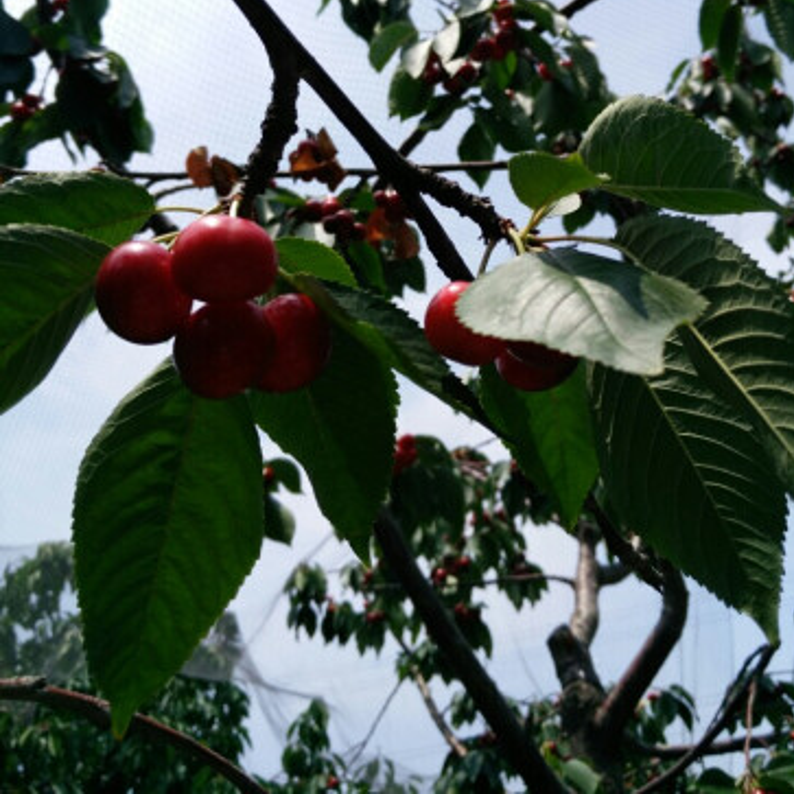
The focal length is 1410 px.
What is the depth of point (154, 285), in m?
0.310
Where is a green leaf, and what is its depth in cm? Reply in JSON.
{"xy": [165, 532], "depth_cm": 31.5}
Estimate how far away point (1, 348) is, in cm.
31.0
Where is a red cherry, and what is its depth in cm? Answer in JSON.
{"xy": [224, 259], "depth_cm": 30.5}
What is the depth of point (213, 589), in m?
0.314
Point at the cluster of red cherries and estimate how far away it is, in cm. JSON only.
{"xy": [224, 311], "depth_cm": 31.2}
